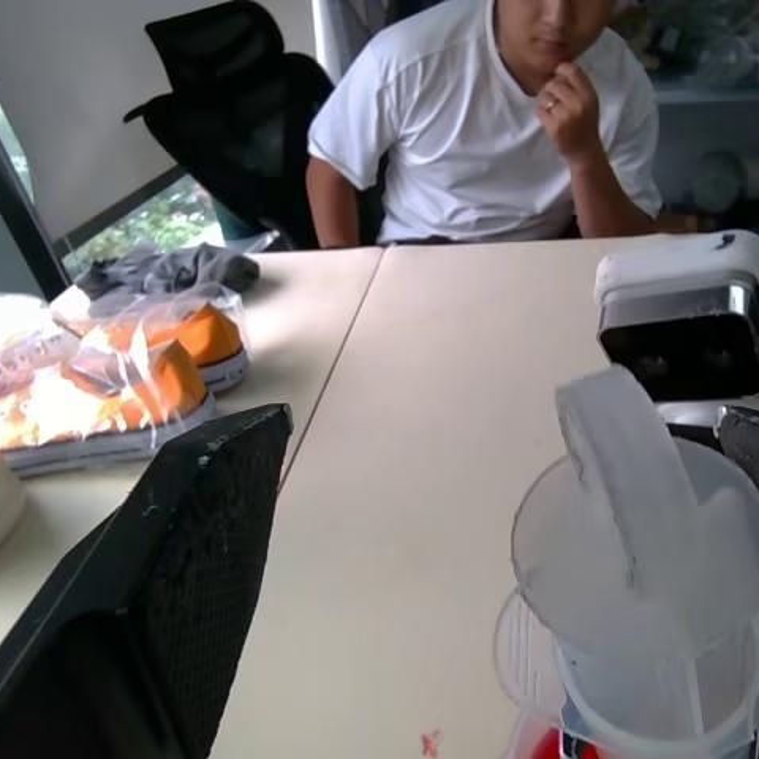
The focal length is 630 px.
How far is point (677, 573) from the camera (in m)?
0.08
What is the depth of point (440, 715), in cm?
30.4
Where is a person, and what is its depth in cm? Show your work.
Position in the image: (492, 128)
Edge pixels: (311, 127), (659, 114)
Span in the image = √((659 - 311)² + (127 - 114)²) = 348 px
Real span ≈ 56.1 cm
Depth = focal length × real span / span in the image = 630 × 56.1 / 348 = 101.6 cm
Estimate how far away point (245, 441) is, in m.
0.08
